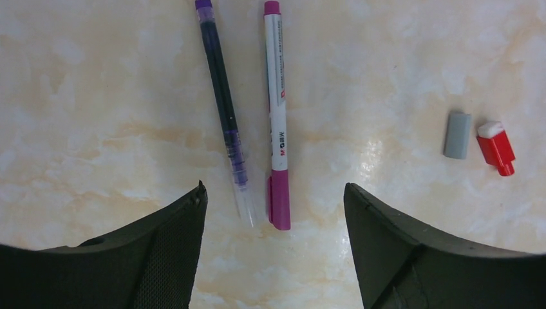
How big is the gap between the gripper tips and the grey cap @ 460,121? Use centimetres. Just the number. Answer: 13
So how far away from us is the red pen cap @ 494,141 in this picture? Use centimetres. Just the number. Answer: 19
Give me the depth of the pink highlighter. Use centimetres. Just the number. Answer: 18
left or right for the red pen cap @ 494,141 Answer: right
